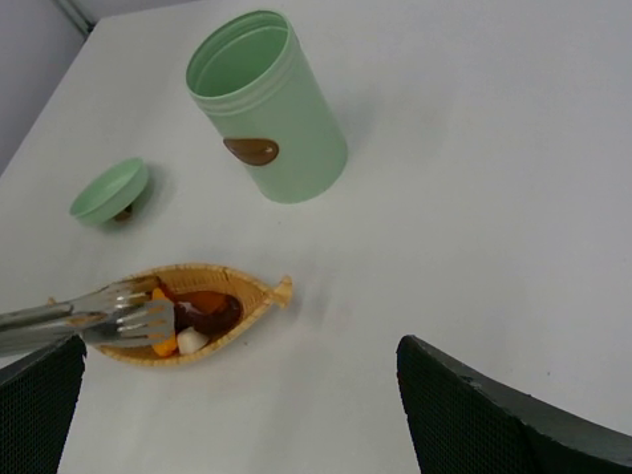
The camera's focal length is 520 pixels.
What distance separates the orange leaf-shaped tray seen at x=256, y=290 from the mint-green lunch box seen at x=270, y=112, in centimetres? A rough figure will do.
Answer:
Roughly 15 cm.
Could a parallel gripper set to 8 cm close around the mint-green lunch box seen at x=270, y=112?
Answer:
no
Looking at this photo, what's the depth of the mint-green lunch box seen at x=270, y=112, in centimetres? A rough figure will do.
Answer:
Estimated at 44 cm.
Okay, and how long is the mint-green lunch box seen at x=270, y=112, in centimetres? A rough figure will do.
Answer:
Estimated 18 cm.
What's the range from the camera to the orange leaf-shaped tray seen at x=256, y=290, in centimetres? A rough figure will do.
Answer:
Close to 46 cm.
